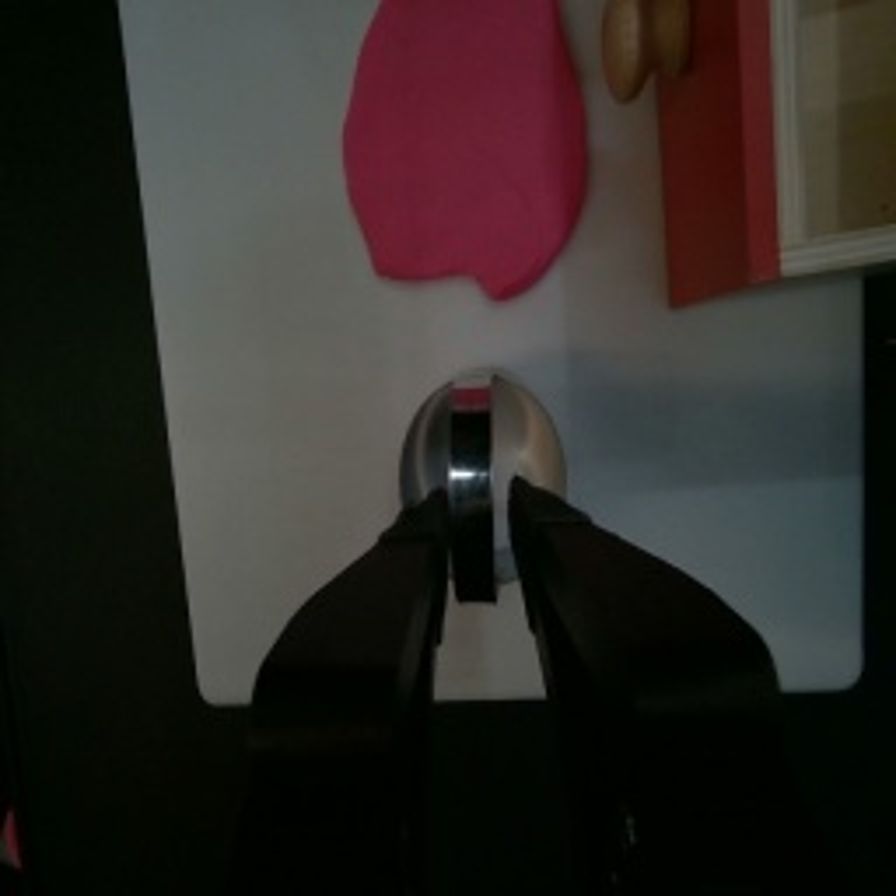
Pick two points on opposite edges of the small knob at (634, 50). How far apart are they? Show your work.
Physical size ≈ 2.2 cm
Edge pixels: (603, 50), (687, 50)
Size in pixels = 687 − 603 = 84 px
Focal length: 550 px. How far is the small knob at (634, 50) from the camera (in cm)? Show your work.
Depth = focal length × physical size ÷ size in pixels = 550 × 2.2 ÷ 84 = 14.4 cm
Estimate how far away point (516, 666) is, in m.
0.226
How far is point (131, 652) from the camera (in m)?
0.255
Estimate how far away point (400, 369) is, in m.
0.219
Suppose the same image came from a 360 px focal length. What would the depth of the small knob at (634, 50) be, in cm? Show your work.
Depth = focal length × physical size ÷ size in pixels = 360 × 2.2 ÷ 84 = 9.4 cm
